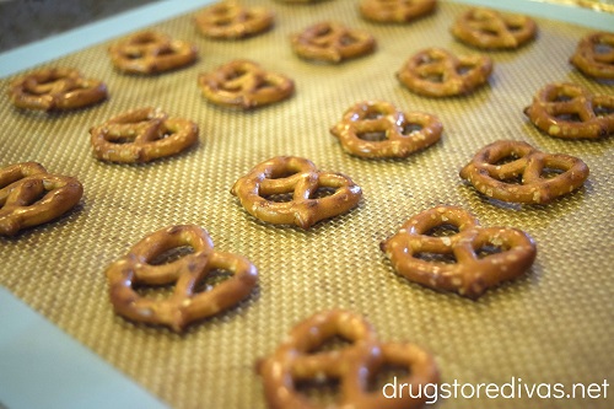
The spot at (101, 190) vs the pretzel at (462, 251): is the first one farther from the camera? Answer: Yes
The spot at (235, 195) vs the spot at (43, 332): is the first one farther from the camera? Answer: Yes
the depth at the spot at (80, 232)? Reply in plain English. Answer: The distance between the lens and the spot at (80, 232) is 32.6 cm.
